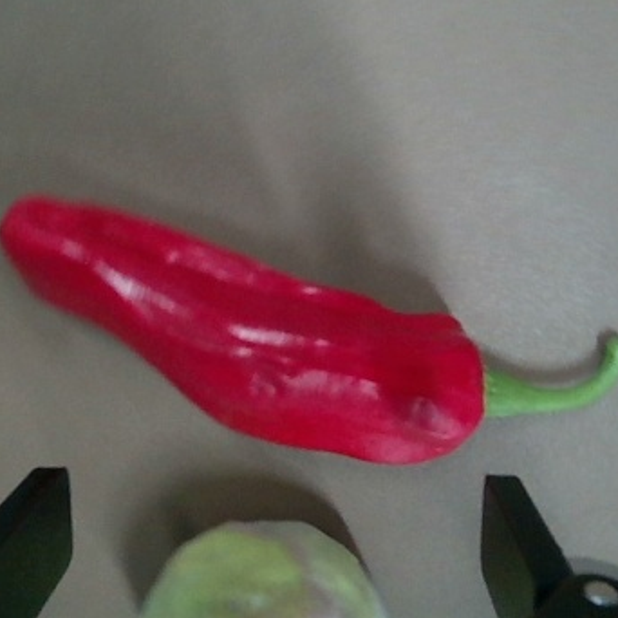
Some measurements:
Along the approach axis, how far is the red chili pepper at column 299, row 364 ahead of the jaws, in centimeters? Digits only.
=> 1.4
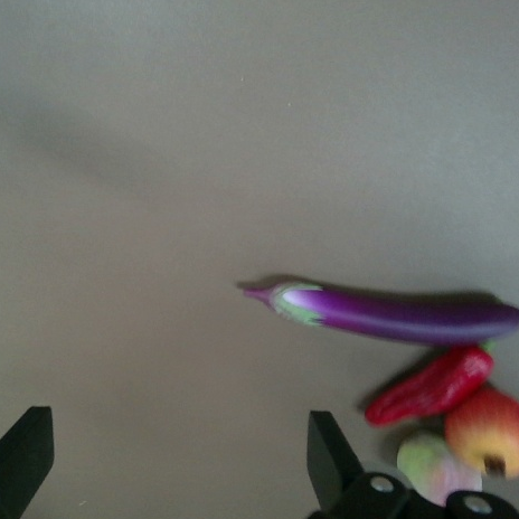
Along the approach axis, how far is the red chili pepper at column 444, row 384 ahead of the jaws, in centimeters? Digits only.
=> 23.8
